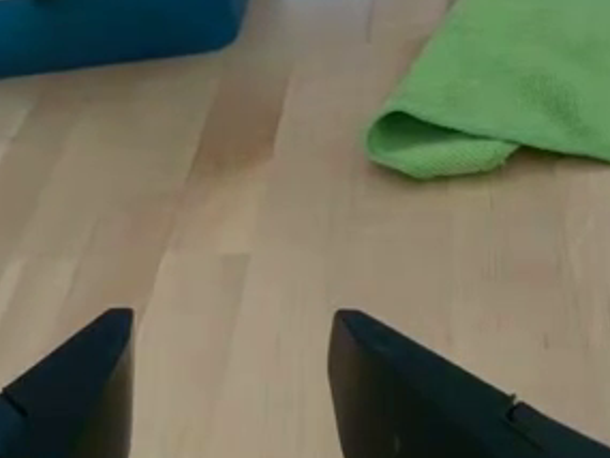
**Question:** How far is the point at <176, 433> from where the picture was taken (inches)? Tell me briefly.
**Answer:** The point at <176, 433> lies at roughly 11.2 in from the camera.

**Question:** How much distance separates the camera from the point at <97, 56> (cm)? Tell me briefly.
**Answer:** In this image, the depth of the point at <97, 56> is roughly 48.6 cm.

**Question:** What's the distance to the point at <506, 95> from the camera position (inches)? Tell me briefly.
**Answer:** The point at <506, 95> sits 14.9 in from the camera.

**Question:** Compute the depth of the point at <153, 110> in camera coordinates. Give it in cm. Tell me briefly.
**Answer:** From the viewpoint of this photo, the point at <153, 110> is 44.4 cm away.

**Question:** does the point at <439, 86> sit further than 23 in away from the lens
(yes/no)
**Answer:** no

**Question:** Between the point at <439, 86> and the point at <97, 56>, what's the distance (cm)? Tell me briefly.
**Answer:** The distance from the point at <439, 86> to the point at <97, 56> is 24.7 cm.

